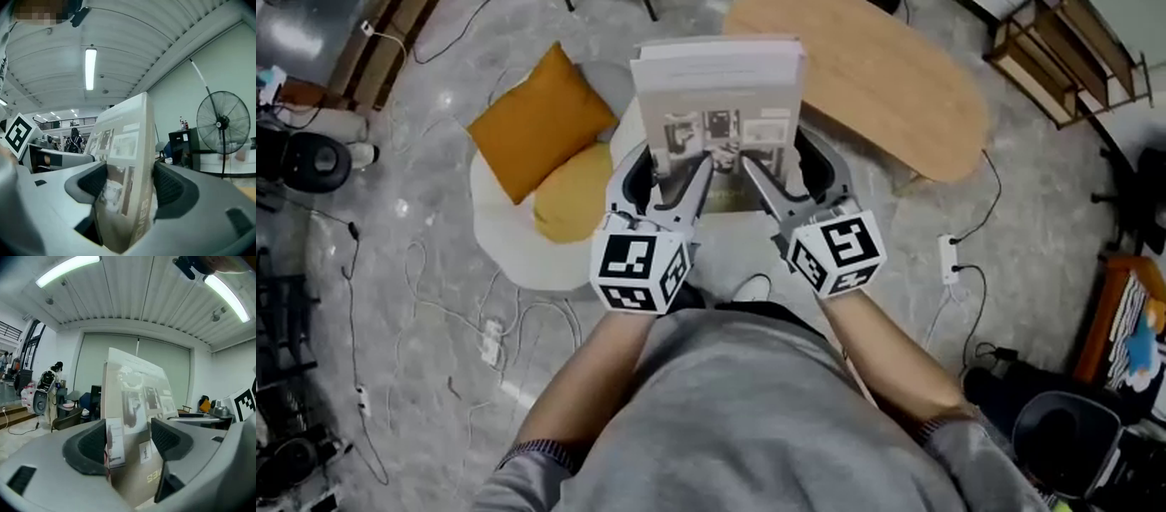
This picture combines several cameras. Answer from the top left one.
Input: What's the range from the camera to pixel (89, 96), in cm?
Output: 250.6 centimetres
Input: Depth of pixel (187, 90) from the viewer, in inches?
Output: 50.7 inches
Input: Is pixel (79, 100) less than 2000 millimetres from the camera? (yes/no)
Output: No
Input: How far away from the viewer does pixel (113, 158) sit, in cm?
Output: 10.2 centimetres
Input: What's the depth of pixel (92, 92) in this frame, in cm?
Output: 233.1 centimetres
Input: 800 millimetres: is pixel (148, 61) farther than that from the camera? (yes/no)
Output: Yes
